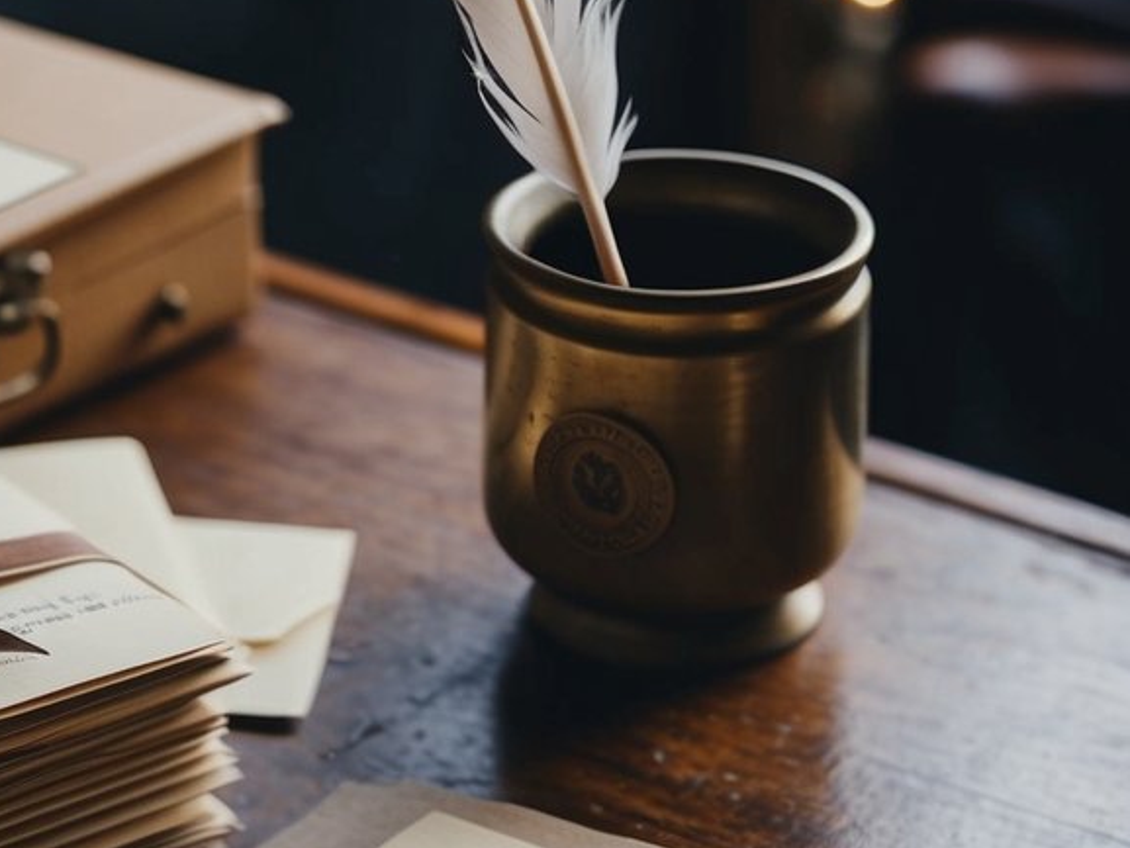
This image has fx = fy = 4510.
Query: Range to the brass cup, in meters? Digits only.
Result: 0.856
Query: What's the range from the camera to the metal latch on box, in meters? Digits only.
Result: 0.951
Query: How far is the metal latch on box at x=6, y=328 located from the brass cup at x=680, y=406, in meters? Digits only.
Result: 0.166
